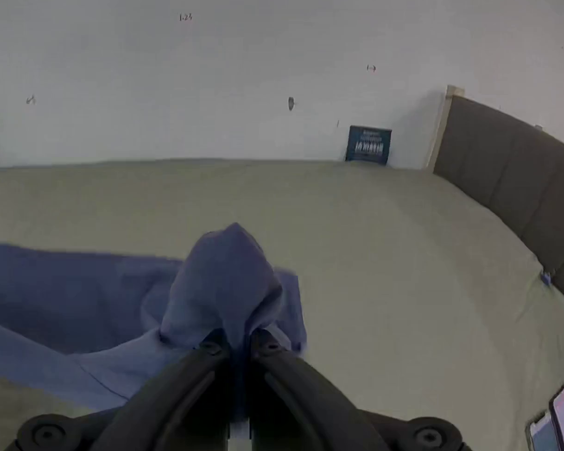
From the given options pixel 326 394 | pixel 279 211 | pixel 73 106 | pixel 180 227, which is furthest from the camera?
pixel 73 106

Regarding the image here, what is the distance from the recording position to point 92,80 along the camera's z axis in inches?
24.51

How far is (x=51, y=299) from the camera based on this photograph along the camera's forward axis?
0.883 feet

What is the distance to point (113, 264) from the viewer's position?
34.3 cm

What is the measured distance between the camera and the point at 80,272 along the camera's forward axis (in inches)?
12.44

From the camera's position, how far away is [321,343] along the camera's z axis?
0.316 m

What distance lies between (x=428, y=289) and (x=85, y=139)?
1.089 m

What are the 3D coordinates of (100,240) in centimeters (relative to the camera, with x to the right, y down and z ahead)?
(-34.1, 3.1, 41.9)

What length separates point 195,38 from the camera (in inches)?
24.75

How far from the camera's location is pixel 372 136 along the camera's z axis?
899 millimetres

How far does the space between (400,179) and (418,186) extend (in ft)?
0.227

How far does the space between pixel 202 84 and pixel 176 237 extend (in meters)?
0.535

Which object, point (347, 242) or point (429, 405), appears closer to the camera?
point (429, 405)

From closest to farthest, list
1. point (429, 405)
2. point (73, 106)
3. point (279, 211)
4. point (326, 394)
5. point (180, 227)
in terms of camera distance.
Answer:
1. point (326, 394)
2. point (429, 405)
3. point (180, 227)
4. point (279, 211)
5. point (73, 106)

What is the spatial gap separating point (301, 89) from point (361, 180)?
13.69 inches

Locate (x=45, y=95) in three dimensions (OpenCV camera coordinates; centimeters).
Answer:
(-83.0, -47.2, 59.5)

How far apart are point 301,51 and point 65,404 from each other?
37.76 inches

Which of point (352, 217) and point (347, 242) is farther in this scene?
point (352, 217)

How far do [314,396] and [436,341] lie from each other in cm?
35.7

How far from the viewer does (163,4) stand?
54.3 cm

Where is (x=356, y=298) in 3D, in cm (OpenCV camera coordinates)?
(11.4, 11.0, 38.2)

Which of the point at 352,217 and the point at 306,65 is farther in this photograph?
the point at 306,65

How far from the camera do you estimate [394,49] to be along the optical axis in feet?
2.377
